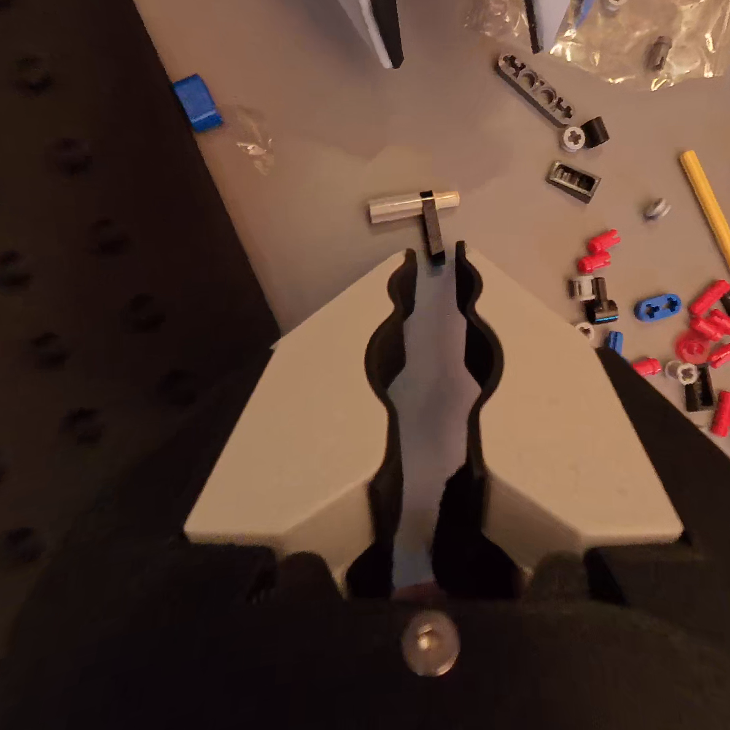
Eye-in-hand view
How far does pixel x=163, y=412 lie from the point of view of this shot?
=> It's 14.0 centimeters away.
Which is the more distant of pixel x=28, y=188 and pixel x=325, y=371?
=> It would be pixel x=28, y=188.
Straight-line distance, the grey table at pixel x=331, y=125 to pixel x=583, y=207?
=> My estimate is 8.6 centimeters.
